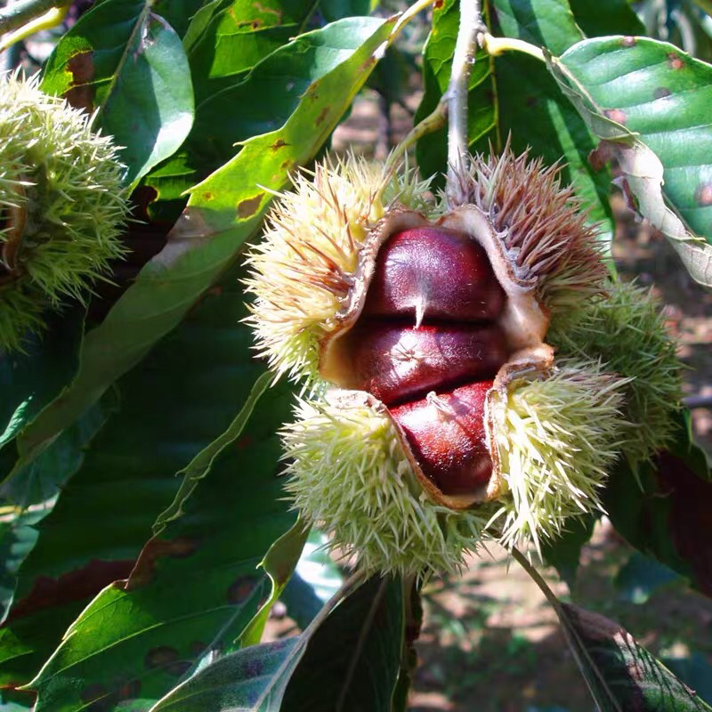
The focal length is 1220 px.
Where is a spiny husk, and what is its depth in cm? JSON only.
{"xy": [522, 398], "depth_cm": 24.8}
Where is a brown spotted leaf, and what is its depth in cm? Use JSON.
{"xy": [222, 210], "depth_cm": 27.7}
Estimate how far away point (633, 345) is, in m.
0.296
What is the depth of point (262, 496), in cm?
30.1
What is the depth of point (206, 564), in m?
0.294
